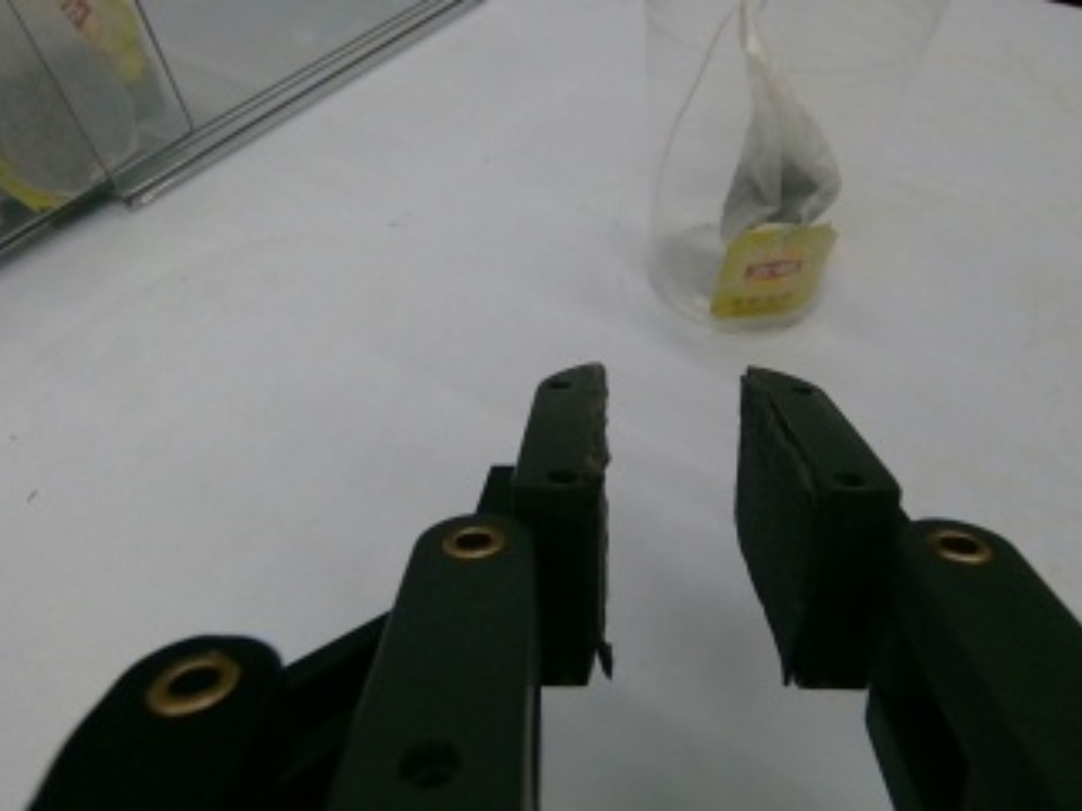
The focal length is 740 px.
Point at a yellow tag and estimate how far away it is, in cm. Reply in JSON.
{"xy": [775, 255], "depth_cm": 17.5}
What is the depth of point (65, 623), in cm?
14.0
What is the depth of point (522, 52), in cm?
29.4
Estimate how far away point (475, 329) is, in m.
0.193
